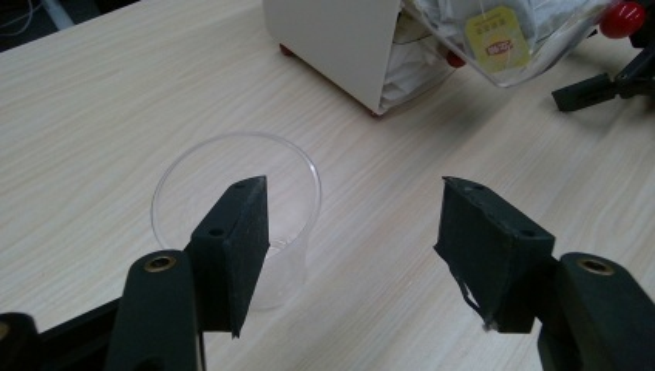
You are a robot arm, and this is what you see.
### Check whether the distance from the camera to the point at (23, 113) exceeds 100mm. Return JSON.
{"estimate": true}

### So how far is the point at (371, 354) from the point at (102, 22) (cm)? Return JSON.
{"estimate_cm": 45.4}

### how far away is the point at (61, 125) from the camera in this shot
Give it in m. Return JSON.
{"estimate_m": 0.292}

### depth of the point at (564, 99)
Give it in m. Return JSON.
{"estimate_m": 0.294}

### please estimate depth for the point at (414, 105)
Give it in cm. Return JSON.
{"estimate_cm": 31.0}

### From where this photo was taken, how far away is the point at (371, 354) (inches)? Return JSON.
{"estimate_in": 7.5}

